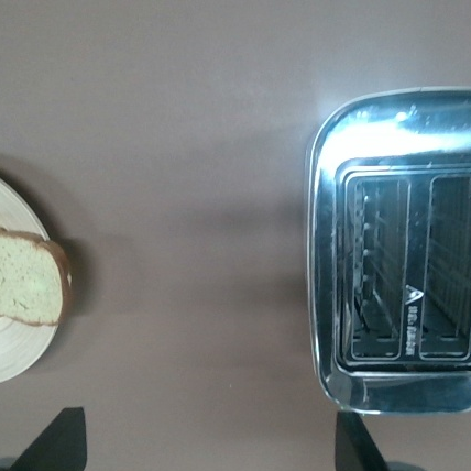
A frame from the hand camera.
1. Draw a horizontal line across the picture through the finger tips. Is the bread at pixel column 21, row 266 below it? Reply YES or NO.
NO
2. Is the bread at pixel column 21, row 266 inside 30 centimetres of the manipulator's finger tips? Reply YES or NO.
NO
